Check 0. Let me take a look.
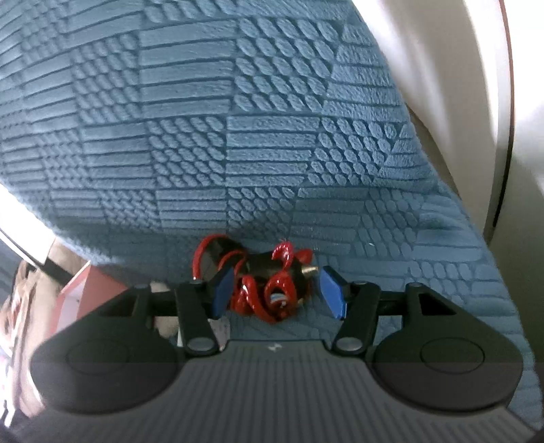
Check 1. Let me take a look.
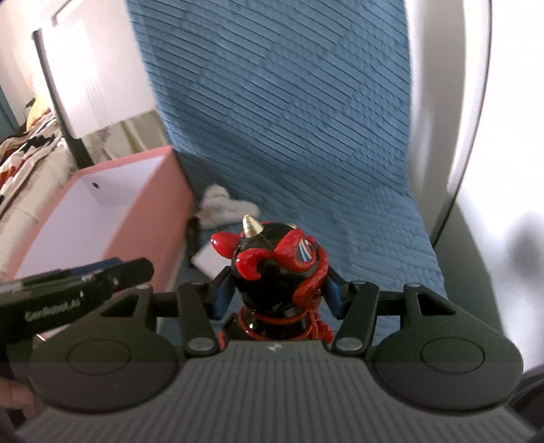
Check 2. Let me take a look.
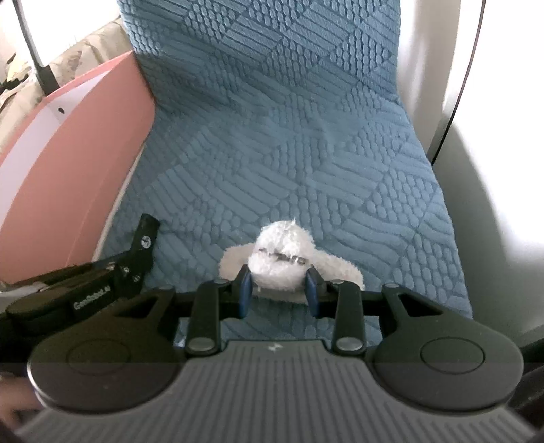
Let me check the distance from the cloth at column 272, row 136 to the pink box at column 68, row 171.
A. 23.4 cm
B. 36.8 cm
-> A. 23.4 cm
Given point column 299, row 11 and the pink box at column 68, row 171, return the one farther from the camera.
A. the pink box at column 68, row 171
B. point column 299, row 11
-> B. point column 299, row 11
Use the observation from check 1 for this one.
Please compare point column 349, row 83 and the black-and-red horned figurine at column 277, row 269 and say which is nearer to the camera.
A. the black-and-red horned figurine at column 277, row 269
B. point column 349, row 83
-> A. the black-and-red horned figurine at column 277, row 269
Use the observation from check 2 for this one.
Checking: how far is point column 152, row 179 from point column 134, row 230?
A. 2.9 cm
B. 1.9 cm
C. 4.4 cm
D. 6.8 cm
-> D. 6.8 cm
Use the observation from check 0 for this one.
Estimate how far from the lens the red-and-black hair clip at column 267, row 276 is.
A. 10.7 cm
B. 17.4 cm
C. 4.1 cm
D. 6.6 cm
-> B. 17.4 cm
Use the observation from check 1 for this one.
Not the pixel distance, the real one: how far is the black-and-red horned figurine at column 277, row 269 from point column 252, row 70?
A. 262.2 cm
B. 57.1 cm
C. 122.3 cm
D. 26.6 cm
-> D. 26.6 cm
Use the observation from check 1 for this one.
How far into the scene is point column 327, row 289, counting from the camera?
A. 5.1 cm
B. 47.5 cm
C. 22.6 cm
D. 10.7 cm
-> D. 10.7 cm
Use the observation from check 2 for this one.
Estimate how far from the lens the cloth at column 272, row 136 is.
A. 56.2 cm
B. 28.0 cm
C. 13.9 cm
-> B. 28.0 cm
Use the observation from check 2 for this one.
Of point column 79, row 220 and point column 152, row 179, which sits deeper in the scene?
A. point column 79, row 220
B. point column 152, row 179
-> B. point column 152, row 179
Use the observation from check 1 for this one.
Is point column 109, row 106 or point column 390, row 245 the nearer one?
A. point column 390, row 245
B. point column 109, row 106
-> A. point column 390, row 245
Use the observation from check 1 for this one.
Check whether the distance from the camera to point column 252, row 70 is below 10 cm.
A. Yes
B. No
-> B. No
